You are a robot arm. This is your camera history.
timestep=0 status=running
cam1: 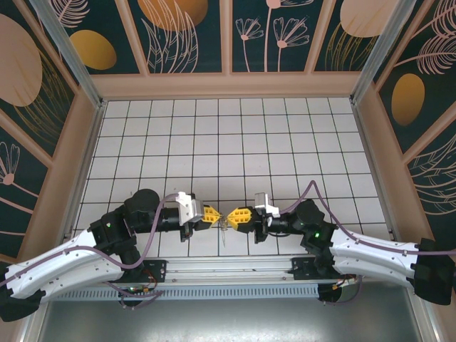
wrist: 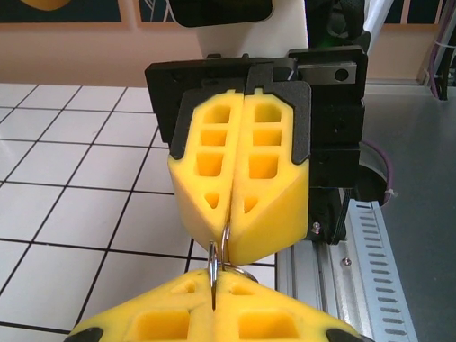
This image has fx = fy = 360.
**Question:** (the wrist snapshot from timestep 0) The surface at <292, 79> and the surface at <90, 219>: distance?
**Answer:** about 385 millimetres

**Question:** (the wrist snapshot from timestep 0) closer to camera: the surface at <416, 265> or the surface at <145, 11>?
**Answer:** the surface at <416, 265>

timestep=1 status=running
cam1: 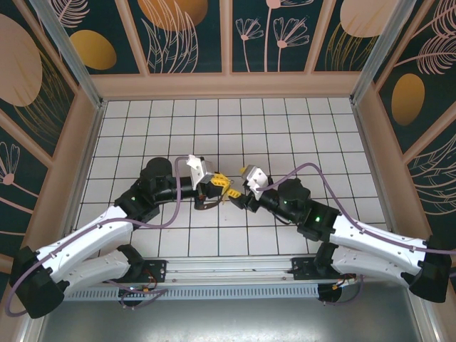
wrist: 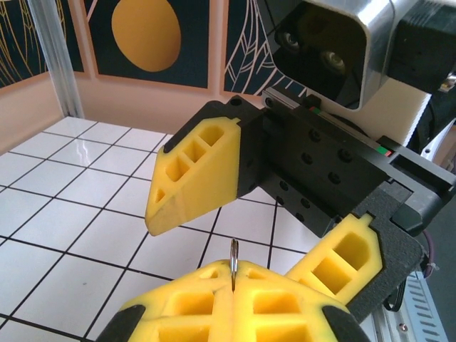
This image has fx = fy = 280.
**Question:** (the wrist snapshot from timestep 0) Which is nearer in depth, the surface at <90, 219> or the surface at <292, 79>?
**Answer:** the surface at <292, 79>

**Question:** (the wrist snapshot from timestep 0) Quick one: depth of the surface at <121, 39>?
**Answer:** about 719 millimetres

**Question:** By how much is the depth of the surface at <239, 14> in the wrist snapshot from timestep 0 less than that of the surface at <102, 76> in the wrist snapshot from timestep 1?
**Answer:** 613 millimetres

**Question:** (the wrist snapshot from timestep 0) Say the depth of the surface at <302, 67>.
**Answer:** about 162 millimetres

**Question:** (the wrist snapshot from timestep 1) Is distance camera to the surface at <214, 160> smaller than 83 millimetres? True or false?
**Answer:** false

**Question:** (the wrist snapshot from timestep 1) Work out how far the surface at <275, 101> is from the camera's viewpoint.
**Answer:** about 150 millimetres

